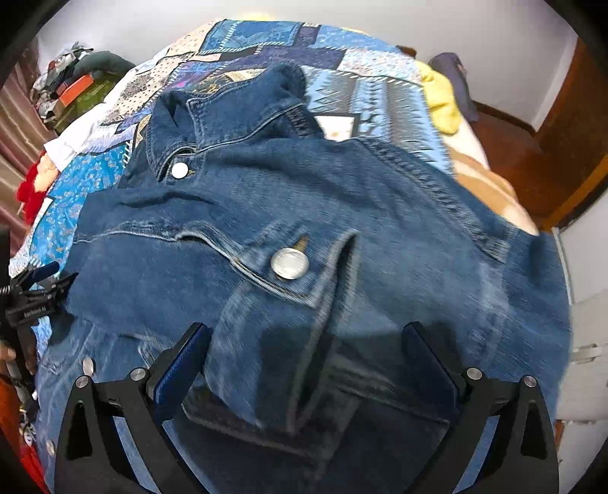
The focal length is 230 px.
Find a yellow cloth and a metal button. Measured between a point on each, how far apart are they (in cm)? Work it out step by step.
Yellow cloth: at (441, 99), depth ≈ 24.0 cm
Metal button: at (290, 263), depth ≈ 11.2 cm
Offset across the image ≈ 31.0 cm
Depth offset = 24.0 − 11.2 = 12.8 cm
Distance = √(offset across the image² + depth offset²) = √(31.0² + 12.8²) = 33.5 cm
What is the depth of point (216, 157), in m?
0.18
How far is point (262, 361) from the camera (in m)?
0.10
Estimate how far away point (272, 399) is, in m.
0.09
